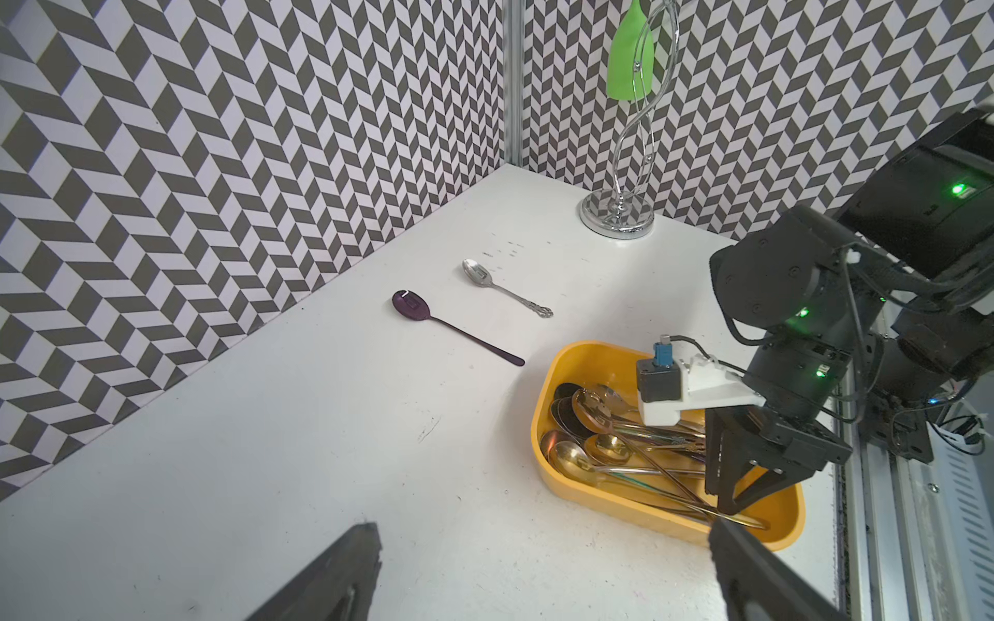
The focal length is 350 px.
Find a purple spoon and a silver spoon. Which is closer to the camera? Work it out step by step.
Purple spoon: pixel (412, 307), depth ~ 50.1 cm
Silver spoon: pixel (474, 270), depth ~ 55.3 cm
Depths: 50.1 < 55.3
Closer to the camera: purple spoon
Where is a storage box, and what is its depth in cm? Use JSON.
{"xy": [588, 363], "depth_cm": 43.5}
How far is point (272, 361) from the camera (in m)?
0.453
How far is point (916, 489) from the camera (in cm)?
36.7
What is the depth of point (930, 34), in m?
0.461
